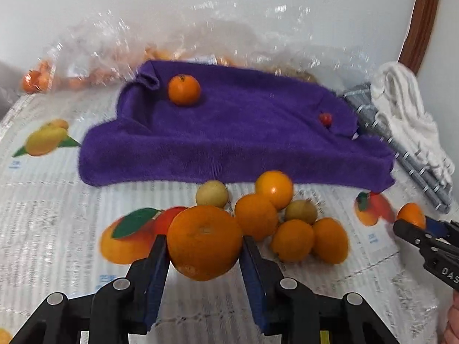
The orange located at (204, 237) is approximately 3.6 centimetres in width.
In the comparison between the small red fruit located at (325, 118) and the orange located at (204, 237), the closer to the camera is the orange.
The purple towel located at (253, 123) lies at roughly 27.3 centimetres from the camera.
